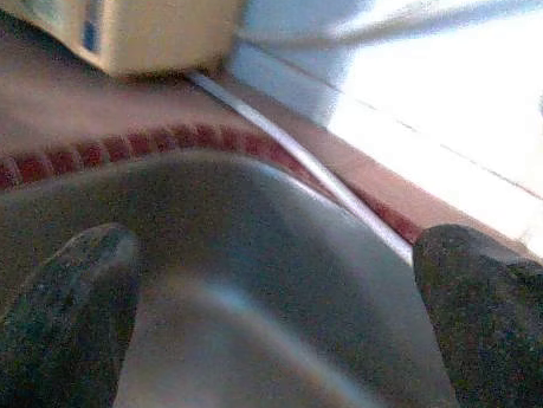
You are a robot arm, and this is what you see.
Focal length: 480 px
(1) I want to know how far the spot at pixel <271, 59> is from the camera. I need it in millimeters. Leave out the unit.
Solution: 427
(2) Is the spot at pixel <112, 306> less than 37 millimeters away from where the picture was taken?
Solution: no
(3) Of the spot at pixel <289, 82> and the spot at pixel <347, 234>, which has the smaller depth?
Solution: spot at pixel <347, 234>
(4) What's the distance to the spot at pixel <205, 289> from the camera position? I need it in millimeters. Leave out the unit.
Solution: 381
